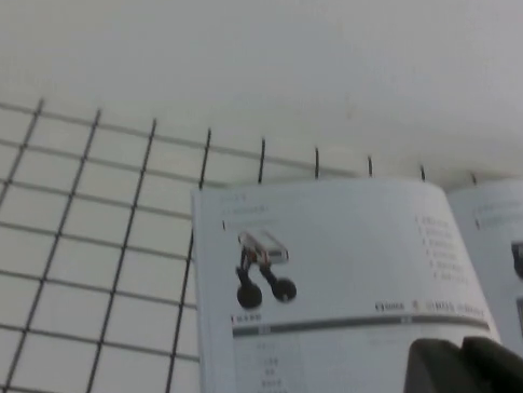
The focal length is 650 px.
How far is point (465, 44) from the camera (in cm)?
48.9
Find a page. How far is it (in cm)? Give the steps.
Position in the image: (322, 276)
Edge pixels: (200, 332), (491, 320)
Apparent size = √((491 − 200)² + (332 − 320)²) = 291 px
True size ≈ 21.2 cm
Depth = focal length × true size / apparent size = 650 × 21.2 / 291 = 47.4 cm
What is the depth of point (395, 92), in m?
0.522
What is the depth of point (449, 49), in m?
0.492
